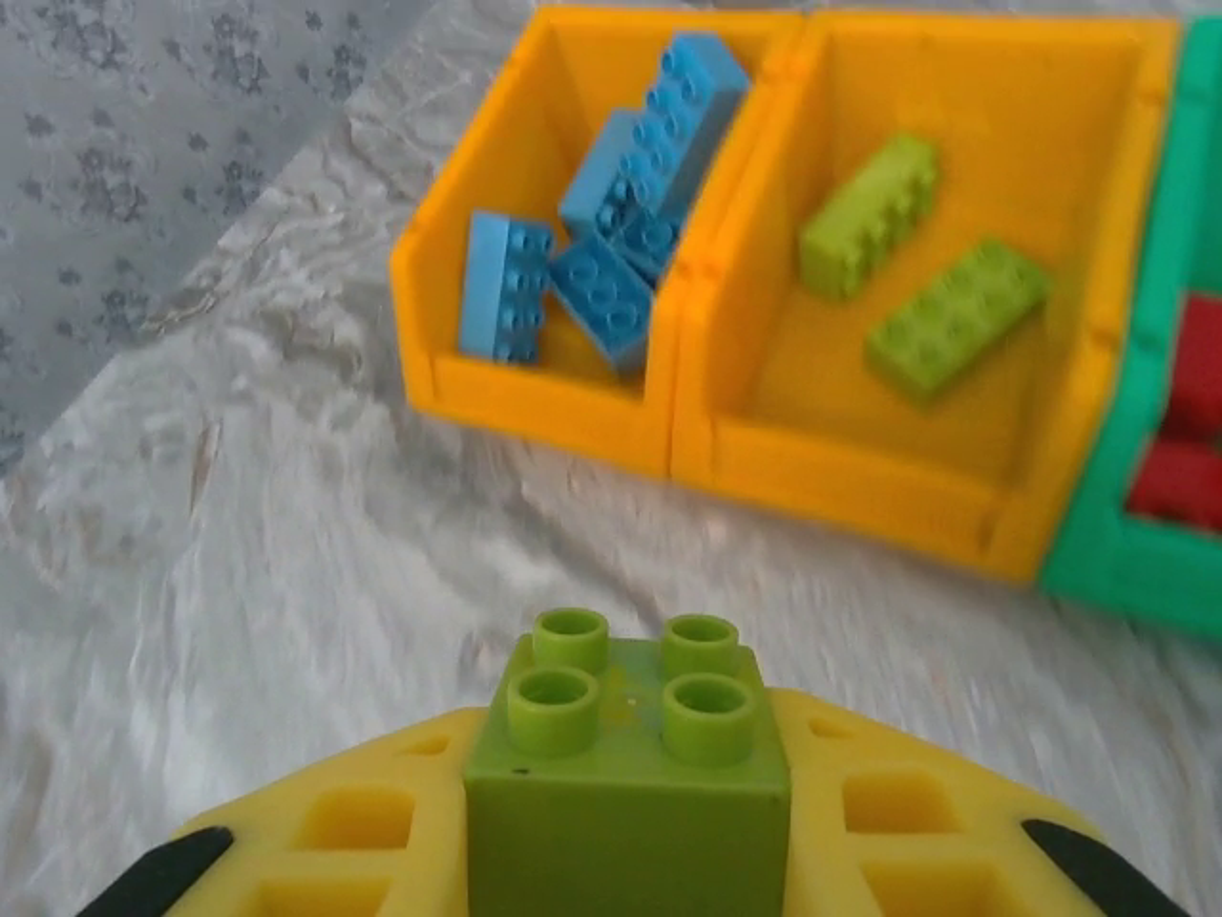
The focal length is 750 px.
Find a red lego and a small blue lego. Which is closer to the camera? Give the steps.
Red lego: at (1194, 405), depth ≈ 22.7 cm
Small blue lego: at (608, 300), depth ≈ 31.7 cm
Depths: 22.7 < 31.7
Closer to the camera: red lego
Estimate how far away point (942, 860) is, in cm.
5.7
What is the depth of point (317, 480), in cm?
35.1
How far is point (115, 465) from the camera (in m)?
0.392
